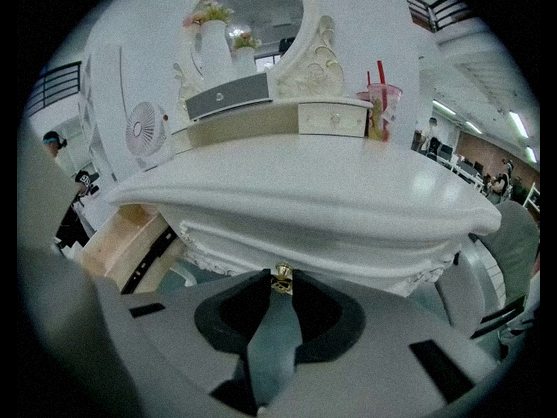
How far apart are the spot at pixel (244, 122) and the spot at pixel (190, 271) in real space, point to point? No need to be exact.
843 mm
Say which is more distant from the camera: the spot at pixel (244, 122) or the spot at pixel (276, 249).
the spot at pixel (244, 122)
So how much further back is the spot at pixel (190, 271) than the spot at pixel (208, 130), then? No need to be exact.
281 mm
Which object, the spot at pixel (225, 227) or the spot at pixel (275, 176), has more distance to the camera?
the spot at pixel (225, 227)
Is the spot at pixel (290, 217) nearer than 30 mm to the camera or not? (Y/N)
N
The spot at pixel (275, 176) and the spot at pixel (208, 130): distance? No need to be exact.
430 mm
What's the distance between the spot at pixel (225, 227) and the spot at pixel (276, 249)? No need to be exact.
58 mm
